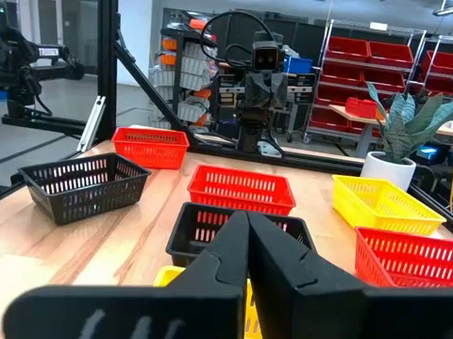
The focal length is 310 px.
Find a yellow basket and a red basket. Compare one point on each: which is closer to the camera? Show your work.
Yellow basket: pixel (366, 207), depth ≈ 43.8 cm
Red basket: pixel (154, 147), depth ≈ 60.0 cm
Comparison: 43.8 < 60.0
Closer to the camera: yellow basket
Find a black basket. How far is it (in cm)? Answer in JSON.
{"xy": [66, 179], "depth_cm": 47.2}
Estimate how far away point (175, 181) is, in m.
0.576
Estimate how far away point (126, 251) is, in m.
0.365
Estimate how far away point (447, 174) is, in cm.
326.5
